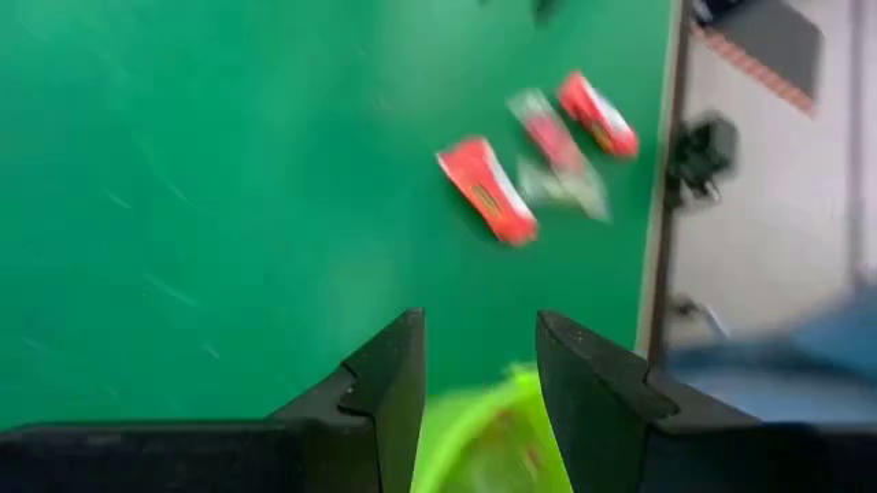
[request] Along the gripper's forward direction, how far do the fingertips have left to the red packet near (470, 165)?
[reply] ~0.216 m.
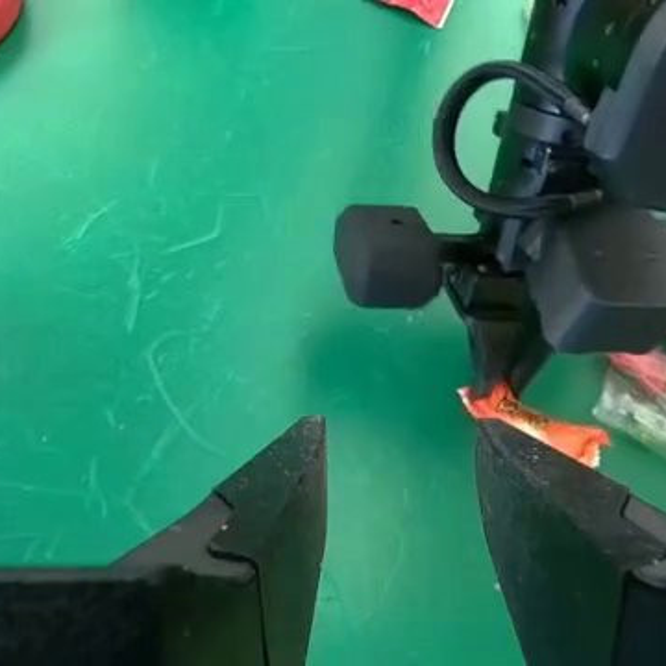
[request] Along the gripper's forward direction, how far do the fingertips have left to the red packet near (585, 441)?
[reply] ~0.184 m.
